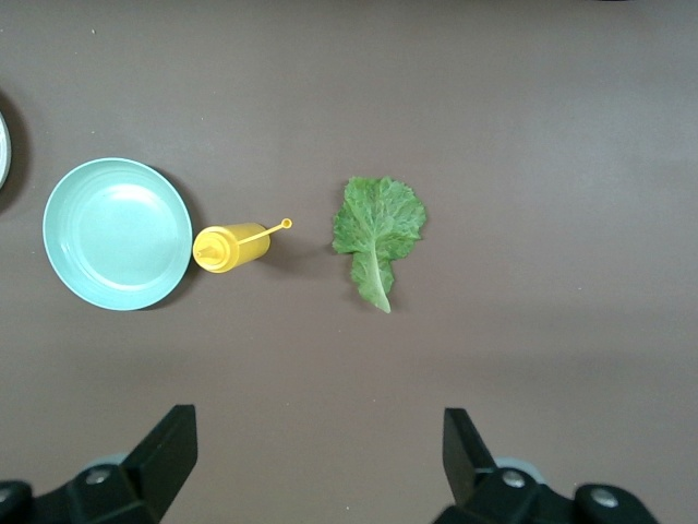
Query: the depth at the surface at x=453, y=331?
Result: Around 0.571 meters.
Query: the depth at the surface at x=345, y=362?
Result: Around 0.582 meters.
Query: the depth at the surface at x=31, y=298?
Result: Around 0.587 meters.
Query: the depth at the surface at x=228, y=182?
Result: Around 0.557 meters.
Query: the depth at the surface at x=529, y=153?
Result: Around 0.538 meters.
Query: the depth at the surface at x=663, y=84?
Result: Around 0.522 meters.
